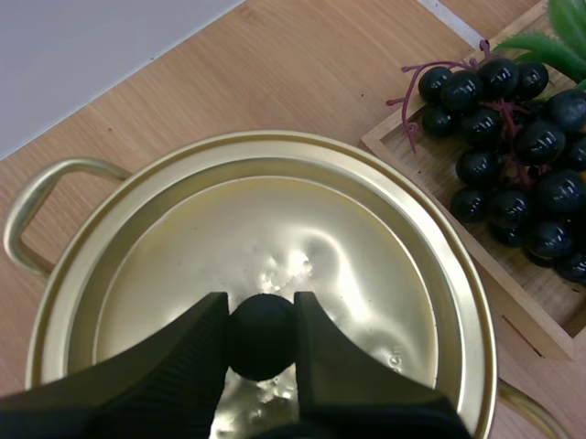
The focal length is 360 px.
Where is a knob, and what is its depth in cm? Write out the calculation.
Position in the image: (261, 334)
Endpoints: (261, 294), (261, 380)
Apparent span = 380 - 294 = 86 px
Physical span: about 2.8 cm
Distance from the camera = focal length * physical span / apparent span = 360 * 2.8 / 86 = 11.7 cm
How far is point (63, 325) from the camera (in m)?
0.134
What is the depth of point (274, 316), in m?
0.116
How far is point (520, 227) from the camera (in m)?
0.176
